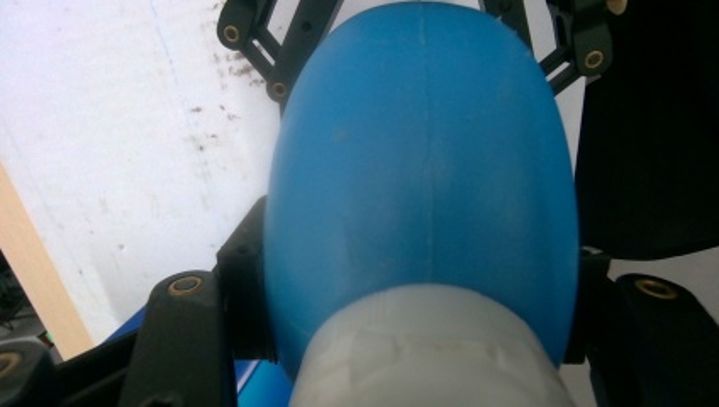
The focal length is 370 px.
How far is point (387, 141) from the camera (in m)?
0.07
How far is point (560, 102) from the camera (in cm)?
25.4
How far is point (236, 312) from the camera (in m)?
0.08
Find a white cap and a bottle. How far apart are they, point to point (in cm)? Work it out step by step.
White cap: at (424, 360), depth ≈ 4.9 cm
Bottle: at (424, 170), depth ≈ 6.6 cm
Offset across the image ≈ 2.7 cm
Depth offset = 6.6 - 4.9 = 1.7 cm
Total distance = √(offset across the image² + depth offset²) = √(2.7² + 1.7²) = 3.2 cm
